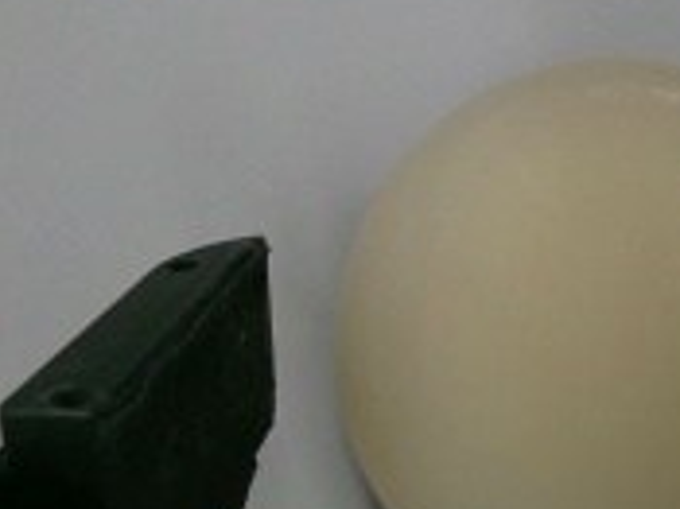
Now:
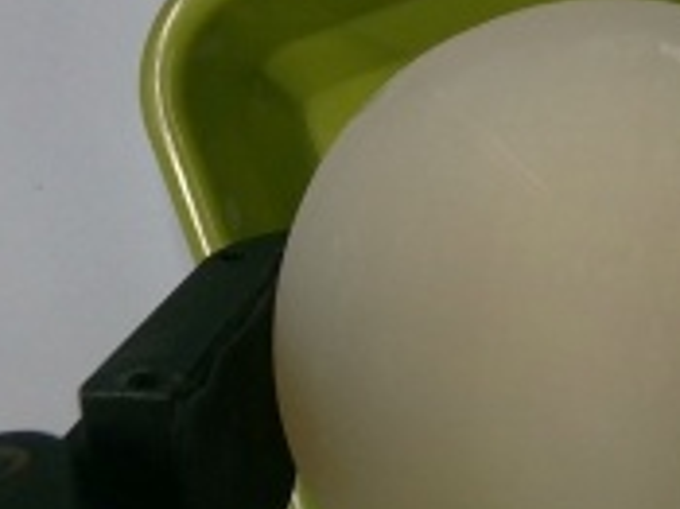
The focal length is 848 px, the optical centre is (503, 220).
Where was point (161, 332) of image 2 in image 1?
on the gripper
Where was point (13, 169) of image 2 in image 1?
out of view
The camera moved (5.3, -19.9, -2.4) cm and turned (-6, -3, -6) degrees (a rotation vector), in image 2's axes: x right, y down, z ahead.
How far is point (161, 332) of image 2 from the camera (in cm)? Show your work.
Match in image 1: it moves with the camera, so can't triangulate
Estimated depth ≈ 7.3 cm
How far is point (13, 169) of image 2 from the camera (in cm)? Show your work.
Match in image 1: out of view, so can't triangulate
Estimated depth ≈ 16.0 cm
